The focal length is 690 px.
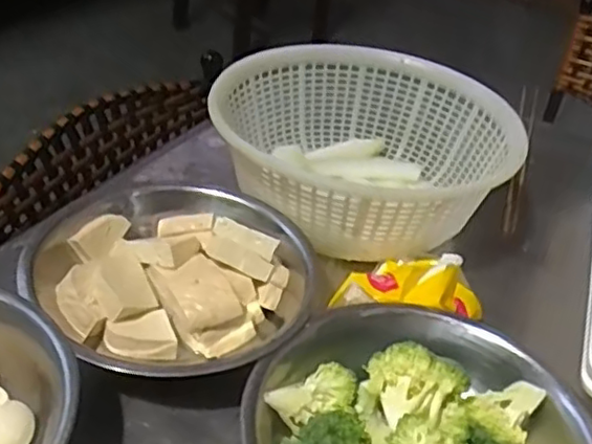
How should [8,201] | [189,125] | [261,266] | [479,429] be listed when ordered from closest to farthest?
[479,429]
[261,266]
[8,201]
[189,125]

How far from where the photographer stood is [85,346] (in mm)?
431

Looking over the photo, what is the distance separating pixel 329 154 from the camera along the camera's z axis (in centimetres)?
63.8

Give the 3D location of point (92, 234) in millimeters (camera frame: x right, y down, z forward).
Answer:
(-142, 8, 473)

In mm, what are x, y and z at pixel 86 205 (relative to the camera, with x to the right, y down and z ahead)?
(-147, -11, 475)

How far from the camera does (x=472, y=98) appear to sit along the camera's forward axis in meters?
0.60

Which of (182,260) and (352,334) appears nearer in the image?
(352,334)

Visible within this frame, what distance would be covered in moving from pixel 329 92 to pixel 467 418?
0.36m

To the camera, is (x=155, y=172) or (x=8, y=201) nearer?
(x=8, y=201)

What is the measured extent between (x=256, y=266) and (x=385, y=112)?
26.2 cm

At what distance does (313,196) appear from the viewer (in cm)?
47.1

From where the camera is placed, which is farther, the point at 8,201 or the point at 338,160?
the point at 338,160

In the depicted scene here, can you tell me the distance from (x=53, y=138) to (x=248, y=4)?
161.7cm

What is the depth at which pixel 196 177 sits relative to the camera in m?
0.60

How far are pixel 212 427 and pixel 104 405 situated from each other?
3.02 inches

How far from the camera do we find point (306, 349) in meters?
0.40

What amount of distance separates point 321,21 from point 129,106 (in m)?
1.72

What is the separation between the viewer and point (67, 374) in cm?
35.2

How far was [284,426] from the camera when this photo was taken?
37.4cm

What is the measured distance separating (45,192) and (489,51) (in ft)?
7.46

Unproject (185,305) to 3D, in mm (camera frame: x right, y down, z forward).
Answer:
(-69, 52, 429)

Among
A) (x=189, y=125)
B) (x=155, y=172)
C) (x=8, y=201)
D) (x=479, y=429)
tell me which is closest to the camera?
(x=479, y=429)

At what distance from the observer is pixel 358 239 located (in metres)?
0.49
